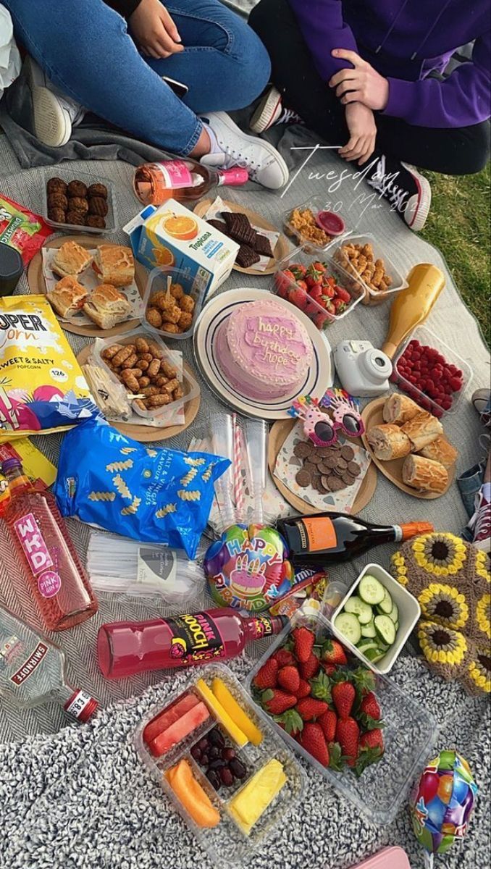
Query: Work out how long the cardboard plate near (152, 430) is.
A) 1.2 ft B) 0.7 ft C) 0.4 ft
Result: B
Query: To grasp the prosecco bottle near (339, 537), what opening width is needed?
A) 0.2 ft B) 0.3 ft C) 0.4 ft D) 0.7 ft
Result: B
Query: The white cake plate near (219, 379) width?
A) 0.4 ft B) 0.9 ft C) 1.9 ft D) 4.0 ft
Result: B
